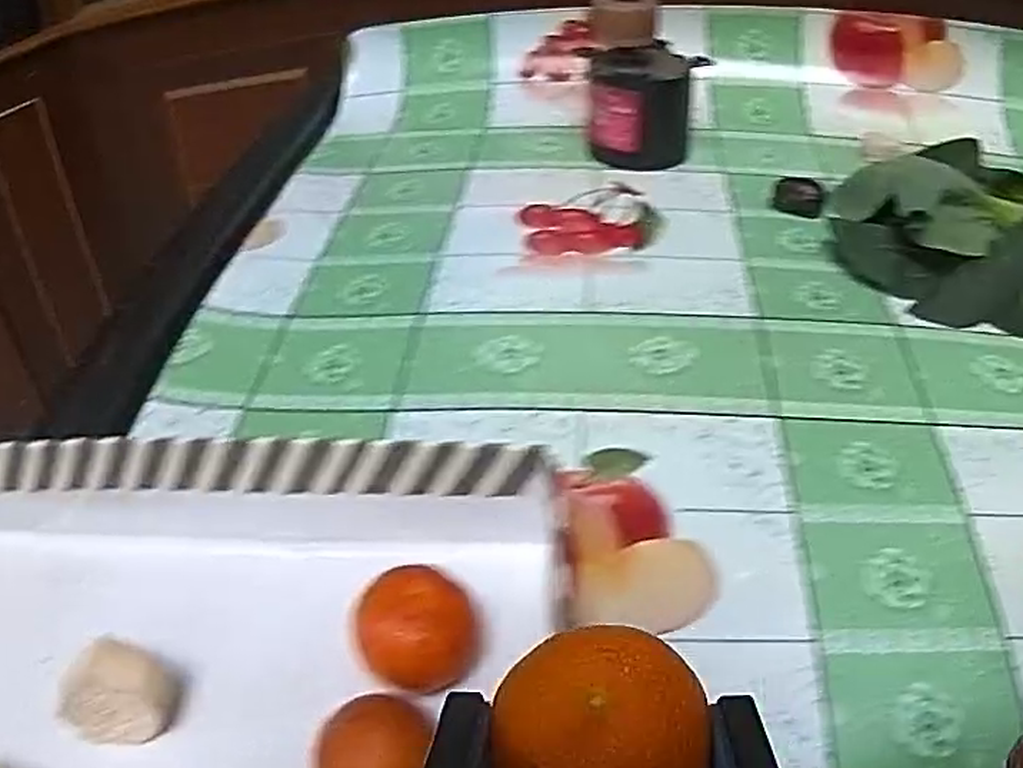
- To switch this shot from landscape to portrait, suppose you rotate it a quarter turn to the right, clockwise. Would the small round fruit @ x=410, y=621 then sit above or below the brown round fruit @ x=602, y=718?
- Above
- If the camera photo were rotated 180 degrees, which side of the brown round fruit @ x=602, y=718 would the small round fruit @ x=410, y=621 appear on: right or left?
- Right
